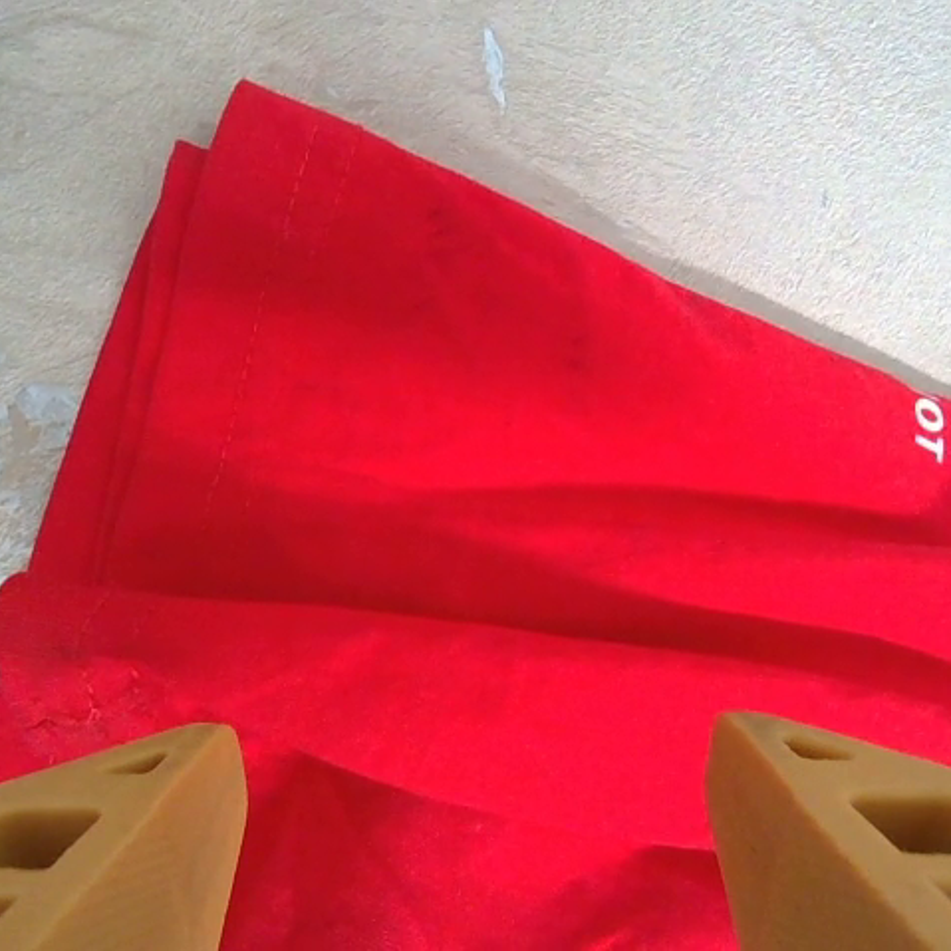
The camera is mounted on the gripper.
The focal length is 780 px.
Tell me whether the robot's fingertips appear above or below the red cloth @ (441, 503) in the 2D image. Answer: below
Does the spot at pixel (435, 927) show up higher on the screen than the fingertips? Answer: no
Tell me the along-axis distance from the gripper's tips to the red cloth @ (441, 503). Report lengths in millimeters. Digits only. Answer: 55
